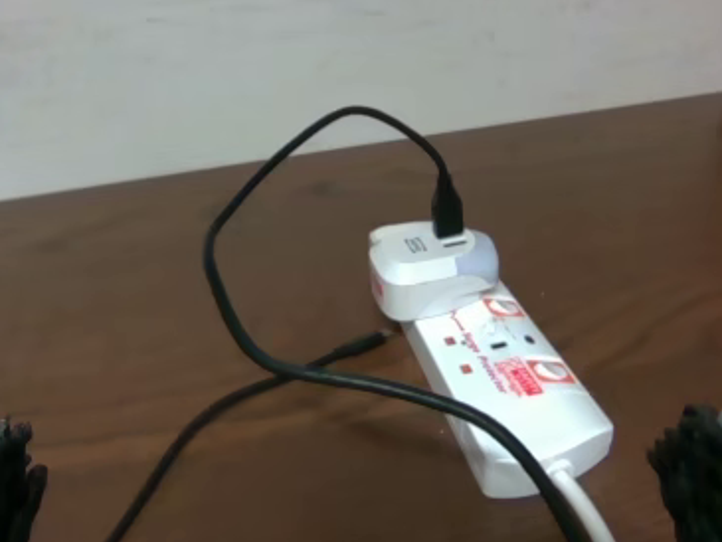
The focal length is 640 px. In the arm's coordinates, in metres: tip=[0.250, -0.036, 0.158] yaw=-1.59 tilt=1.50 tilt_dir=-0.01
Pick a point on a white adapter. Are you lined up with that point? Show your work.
White adapter: pixel (426, 262)
Spot straight below the gripper: below the image
Offset right in the image ≈ 0.039 m
Offset up in the image ≈ 0.227 m
Image right, in the arm's axes = (cos(yaw), sin(yaw)) = (cos(-1.59), sin(-1.59)) = (-0.019, -1.000)
Image up, in the arm's axes = (-sin(yaw), cos(yaw)) = (1.000, -0.019)
Move = offset right * image right + offset up * image up = 0.039 * (-0.019, -1.000) + 0.227 * (1.000, -0.019) = (0.226, -0.043) m
New position = tip + move = (0.250, -0.036) + (0.226, -0.043) = (0.476, -0.079) m
Distance to move = sqrt(0.226^2 + (-0.043)^2) = 0.230 m
Lined up (within 0.02 m)? 0.230 >= 0.02, so no
